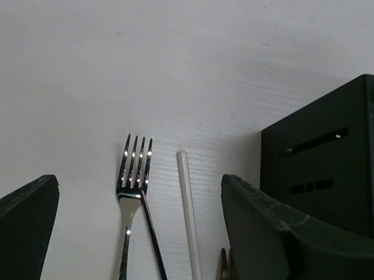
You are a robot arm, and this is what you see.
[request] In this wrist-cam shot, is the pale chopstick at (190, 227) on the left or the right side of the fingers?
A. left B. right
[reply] B
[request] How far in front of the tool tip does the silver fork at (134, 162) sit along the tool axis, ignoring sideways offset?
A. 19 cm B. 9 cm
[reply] B
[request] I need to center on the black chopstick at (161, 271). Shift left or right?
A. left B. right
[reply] B
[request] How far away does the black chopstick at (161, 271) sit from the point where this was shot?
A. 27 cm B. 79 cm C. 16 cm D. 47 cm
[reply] A
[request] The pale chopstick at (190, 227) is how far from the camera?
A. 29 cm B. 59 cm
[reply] A
